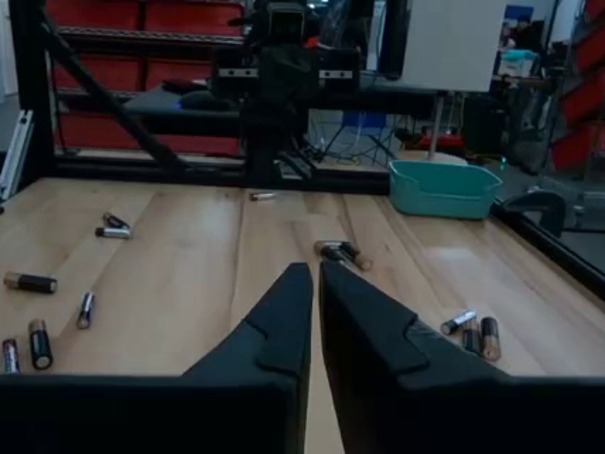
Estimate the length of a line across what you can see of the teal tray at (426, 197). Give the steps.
Physical span ~ 14.8 cm
Opposite edges: (390, 185), (494, 193)
Span in the image = sqrt((494 - 390)**2 + (193 - 185)**2) = 104 px
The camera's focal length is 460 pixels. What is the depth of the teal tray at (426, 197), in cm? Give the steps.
Distance = focal length * physical span / span in the image = 460 * 14.8 / 104 = 65.5 cm
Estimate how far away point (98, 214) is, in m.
0.614
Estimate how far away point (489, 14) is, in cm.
76.2
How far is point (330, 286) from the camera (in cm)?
9.3
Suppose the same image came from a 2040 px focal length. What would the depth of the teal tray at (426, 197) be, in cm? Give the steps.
Distance = focal length * physical span / span in the image = 2040 * 14.8 / 104 = 290.3 cm
